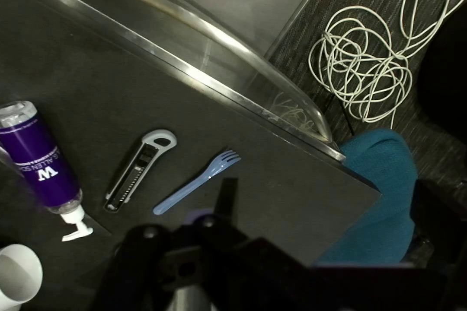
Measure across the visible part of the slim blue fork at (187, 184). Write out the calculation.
Physical size ≈ 16.0 cm
Edge pixels: (153, 209), (235, 152)
Size in the image = √((235 − 153)² + (209 − 152)²) = 100 px
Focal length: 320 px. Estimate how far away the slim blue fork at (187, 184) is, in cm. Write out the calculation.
Depth = focal length × physical size / size in the image = 320 × 16.0 / 100 = 51.2 cm
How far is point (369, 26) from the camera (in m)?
1.299
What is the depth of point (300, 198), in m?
0.562
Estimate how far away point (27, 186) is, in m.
0.437
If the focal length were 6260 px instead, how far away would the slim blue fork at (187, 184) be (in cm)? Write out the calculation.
Depth = focal length × physical size / size in the image = 6260 × 16.0 / 100 = 1001.6 cm
